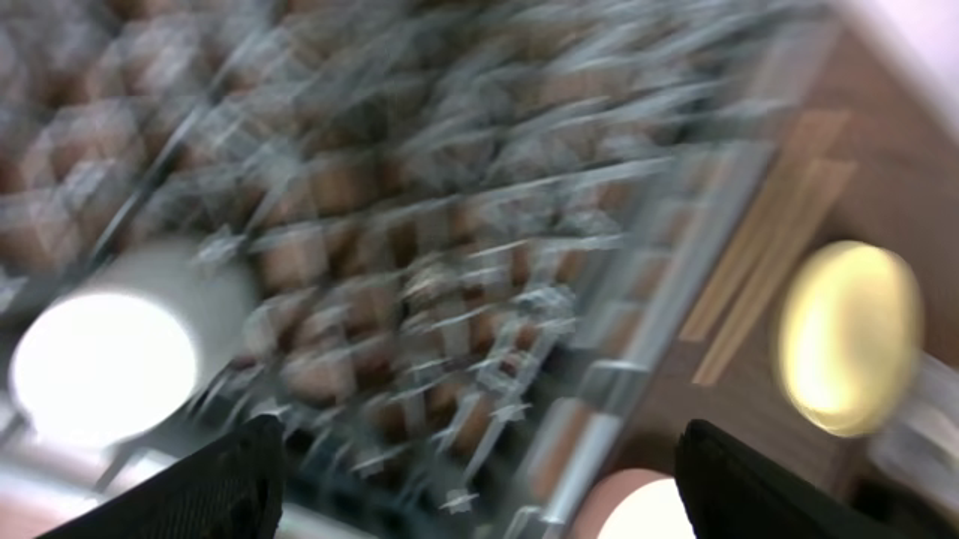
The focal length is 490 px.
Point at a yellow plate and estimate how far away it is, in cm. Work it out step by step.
Pixel: (850, 324)
Edges: (827, 429), (872, 248)
Apparent span = sqrt((872 - 827)^2 + (429 - 248)^2) = 187 px
Actual span ≈ 18.4 cm
Distance = focal length * actual span / apparent span = 490 * 18.4 / 187 = 48.2 cm
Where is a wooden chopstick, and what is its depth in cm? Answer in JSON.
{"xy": [827, 177], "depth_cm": 47.7}
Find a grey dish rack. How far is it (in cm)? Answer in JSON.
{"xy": [400, 488], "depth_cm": 32.4}
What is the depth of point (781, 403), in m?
0.467
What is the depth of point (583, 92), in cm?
35.3
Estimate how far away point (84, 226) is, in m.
0.255
